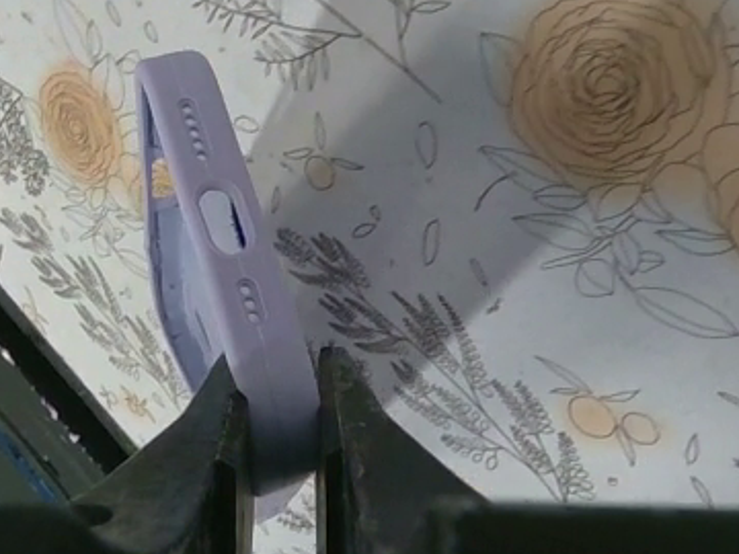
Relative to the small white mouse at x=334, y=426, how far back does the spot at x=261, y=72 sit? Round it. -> I don't see any small white mouse in this image.
Give a pixel on the lavender case, and its distance along the optical axis in m. -> x=212, y=200, 0.13 m
